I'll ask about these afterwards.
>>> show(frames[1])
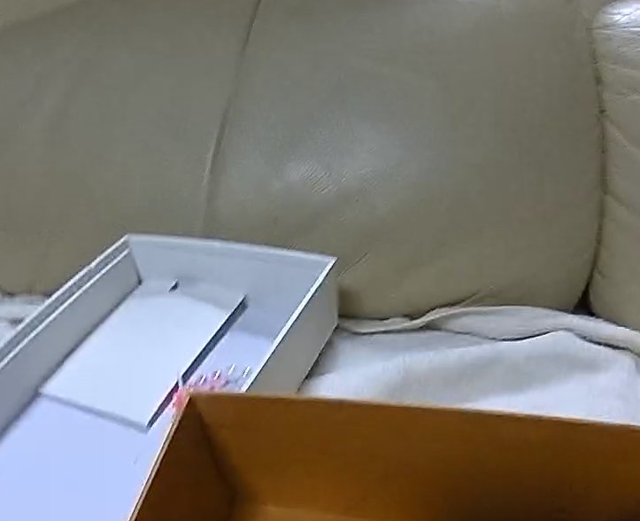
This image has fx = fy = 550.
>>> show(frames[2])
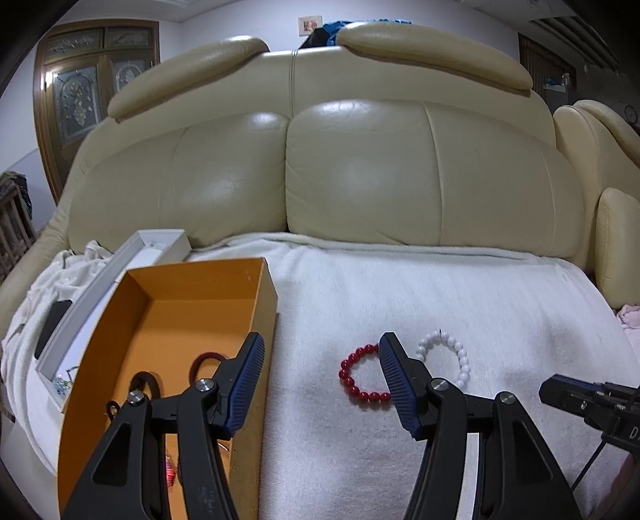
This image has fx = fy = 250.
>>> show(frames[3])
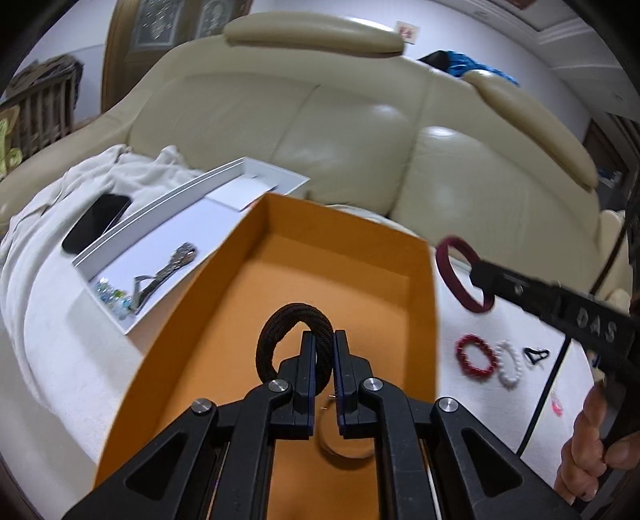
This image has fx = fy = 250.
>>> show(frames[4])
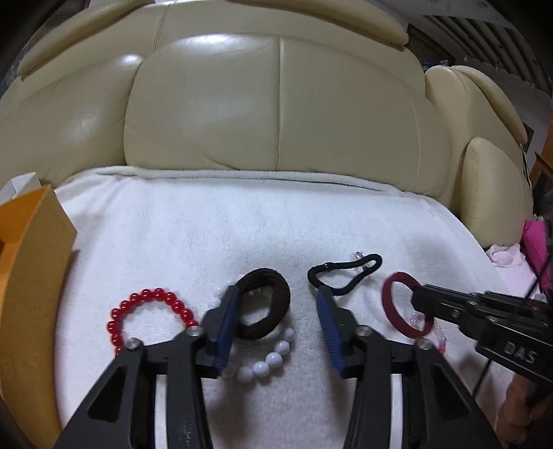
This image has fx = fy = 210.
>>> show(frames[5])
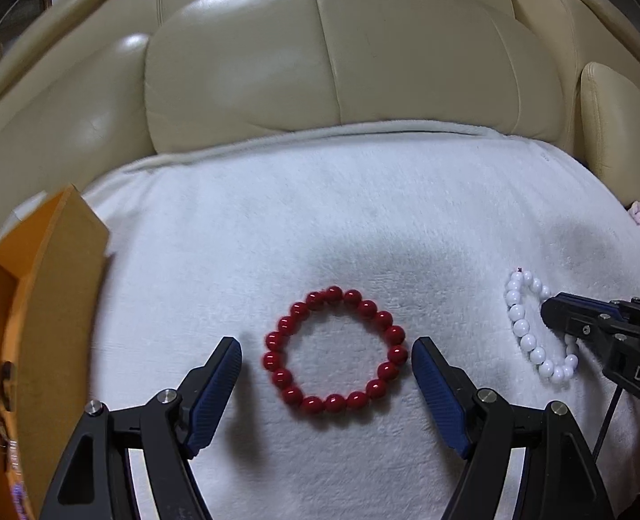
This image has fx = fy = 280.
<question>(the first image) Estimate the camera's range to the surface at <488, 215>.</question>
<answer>309 mm</answer>
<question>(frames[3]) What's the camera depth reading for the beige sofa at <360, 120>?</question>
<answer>410 mm</answer>
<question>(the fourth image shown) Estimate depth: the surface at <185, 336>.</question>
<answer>74 mm</answer>
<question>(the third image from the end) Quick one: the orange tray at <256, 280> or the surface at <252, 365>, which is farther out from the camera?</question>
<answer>the orange tray at <256, 280></answer>
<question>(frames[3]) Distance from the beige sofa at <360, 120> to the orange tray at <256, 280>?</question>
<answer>376 mm</answer>
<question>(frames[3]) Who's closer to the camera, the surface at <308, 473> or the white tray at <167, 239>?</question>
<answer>the surface at <308, 473></answer>
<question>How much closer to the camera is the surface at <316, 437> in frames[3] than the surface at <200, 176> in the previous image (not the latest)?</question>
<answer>92 mm</answer>
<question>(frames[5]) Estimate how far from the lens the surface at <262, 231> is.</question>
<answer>179 mm</answer>
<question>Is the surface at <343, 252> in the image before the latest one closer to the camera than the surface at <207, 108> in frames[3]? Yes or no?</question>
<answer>yes</answer>
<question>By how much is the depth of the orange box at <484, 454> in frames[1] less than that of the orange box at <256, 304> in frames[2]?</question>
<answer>44 mm</answer>
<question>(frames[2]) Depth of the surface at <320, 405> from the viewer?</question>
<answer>188 mm</answer>
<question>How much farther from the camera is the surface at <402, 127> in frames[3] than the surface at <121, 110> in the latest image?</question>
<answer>153 mm</answer>
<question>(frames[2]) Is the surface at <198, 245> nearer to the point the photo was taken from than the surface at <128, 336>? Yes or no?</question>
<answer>no</answer>
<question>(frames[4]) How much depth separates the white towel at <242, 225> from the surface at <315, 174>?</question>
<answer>84 mm</answer>
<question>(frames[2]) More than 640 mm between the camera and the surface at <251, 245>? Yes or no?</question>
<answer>no</answer>
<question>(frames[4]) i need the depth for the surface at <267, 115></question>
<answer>243 mm</answer>
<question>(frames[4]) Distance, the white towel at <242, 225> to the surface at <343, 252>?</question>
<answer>97 mm</answer>
